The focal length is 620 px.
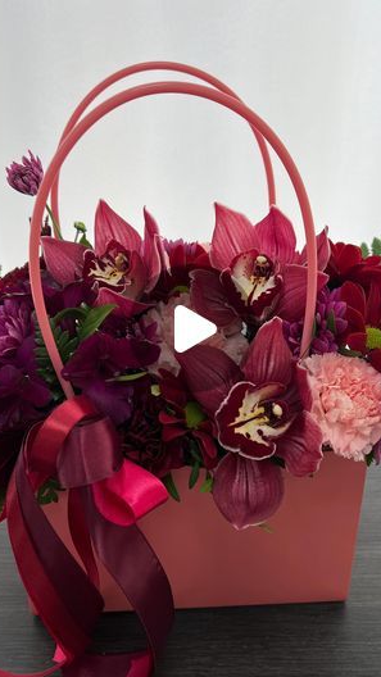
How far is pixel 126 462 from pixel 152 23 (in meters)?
0.98

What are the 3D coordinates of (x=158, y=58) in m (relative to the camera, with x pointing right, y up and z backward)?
(-0.06, 0.55, -1.21)

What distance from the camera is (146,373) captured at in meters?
0.49

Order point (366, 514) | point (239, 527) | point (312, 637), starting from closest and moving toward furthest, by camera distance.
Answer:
point (239, 527) < point (312, 637) < point (366, 514)

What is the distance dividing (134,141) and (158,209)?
0.48 feet

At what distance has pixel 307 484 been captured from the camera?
535mm

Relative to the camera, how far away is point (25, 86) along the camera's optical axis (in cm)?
122

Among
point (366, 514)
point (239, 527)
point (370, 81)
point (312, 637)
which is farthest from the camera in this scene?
point (370, 81)

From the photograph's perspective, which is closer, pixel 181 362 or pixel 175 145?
pixel 181 362

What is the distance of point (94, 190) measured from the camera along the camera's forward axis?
50.8 inches

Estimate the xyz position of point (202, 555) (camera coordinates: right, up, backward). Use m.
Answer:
(0.01, -0.20, -0.56)

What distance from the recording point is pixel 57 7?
116 cm

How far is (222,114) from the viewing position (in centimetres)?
125

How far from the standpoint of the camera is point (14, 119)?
1.25 meters

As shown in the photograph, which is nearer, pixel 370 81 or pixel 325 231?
pixel 325 231

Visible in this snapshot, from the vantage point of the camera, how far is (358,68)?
122 centimetres

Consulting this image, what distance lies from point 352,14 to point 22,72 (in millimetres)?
646

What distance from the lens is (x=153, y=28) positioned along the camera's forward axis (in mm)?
1180

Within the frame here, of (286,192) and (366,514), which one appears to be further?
(286,192)

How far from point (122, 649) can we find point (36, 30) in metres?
1.09

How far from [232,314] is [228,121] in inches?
33.2

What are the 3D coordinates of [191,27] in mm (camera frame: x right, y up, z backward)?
(2, 592, -1174)

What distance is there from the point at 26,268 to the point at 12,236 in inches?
32.5
